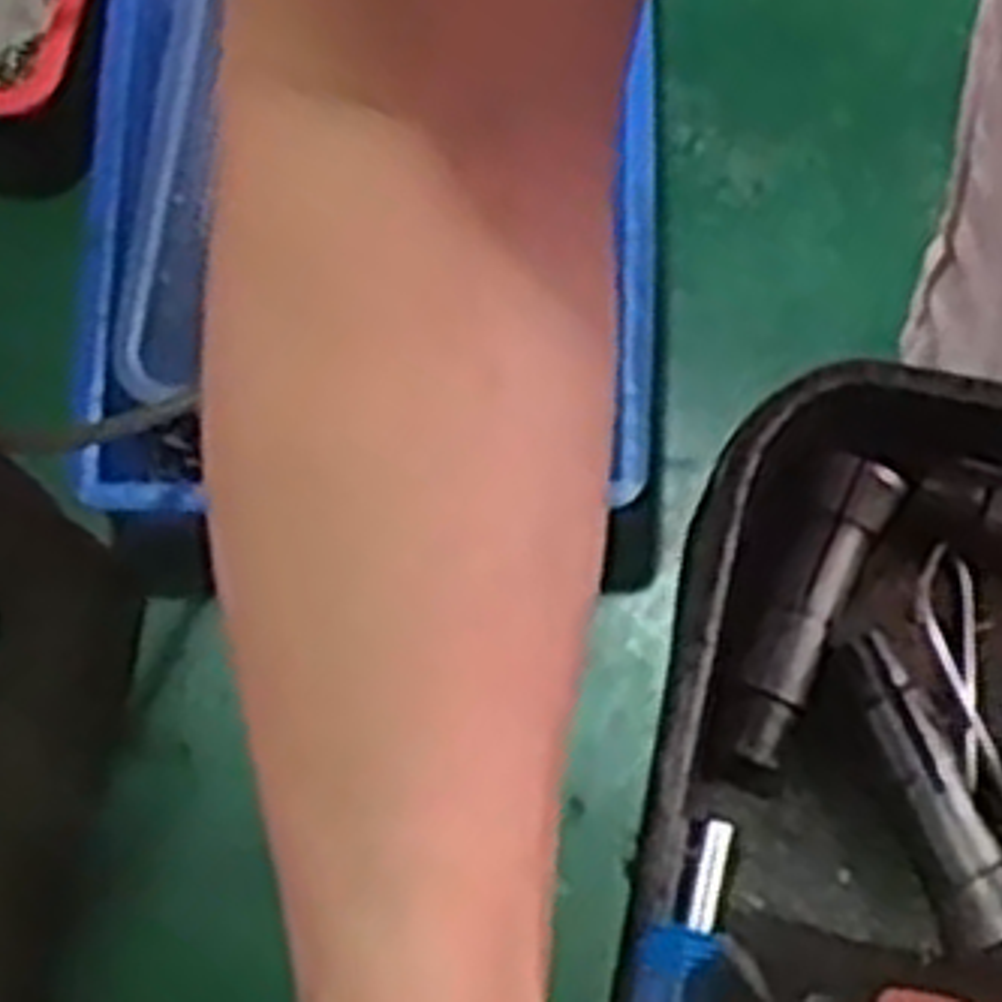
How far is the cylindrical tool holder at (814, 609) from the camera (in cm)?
45.7
